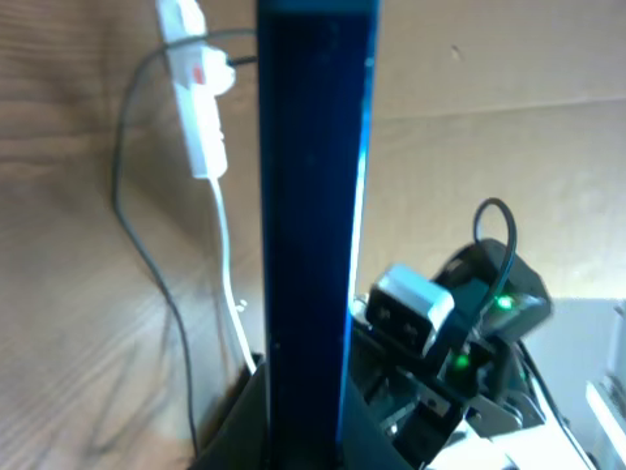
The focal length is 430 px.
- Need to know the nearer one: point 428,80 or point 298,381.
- point 298,381
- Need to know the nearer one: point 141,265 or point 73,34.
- point 73,34
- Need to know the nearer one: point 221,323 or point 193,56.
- point 193,56
